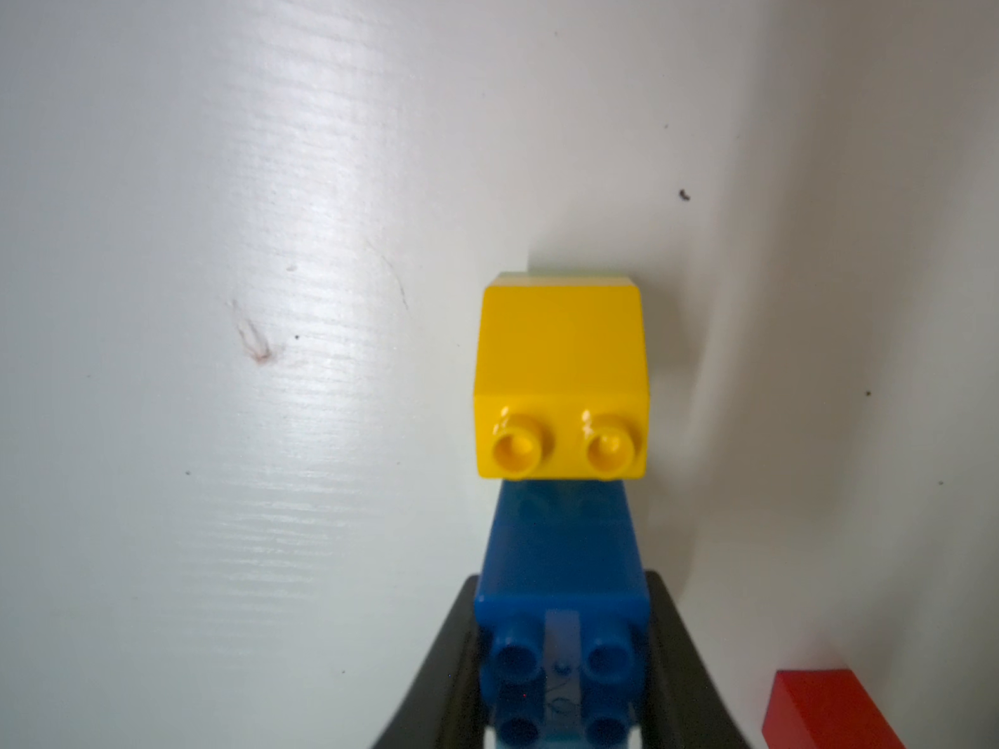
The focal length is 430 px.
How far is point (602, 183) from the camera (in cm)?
11.1
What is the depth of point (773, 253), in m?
0.121
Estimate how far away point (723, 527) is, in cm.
14.8
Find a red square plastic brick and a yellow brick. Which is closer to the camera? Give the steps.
Red square plastic brick: at (824, 713), depth ≈ 15.8 cm
Yellow brick: at (562, 369), depth ≈ 8.5 cm
Depths: 8.5 < 15.8
Closer to the camera: yellow brick
